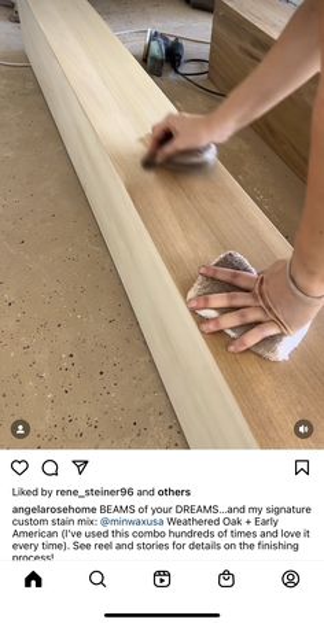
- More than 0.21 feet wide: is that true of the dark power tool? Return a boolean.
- True
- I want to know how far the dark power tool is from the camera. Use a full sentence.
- The dark power tool is at a depth of 9 feet.
